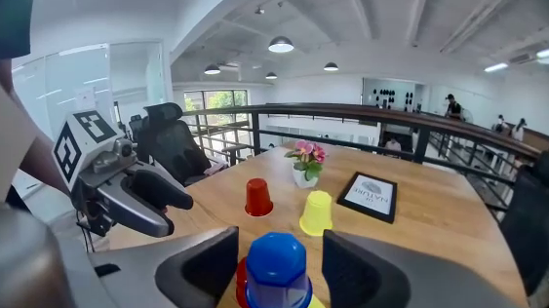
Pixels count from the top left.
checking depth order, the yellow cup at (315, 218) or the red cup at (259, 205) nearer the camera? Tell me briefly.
Going with the yellow cup.
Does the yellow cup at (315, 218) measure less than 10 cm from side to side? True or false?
True.
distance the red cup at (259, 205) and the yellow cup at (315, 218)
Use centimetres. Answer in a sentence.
I get 13 cm.
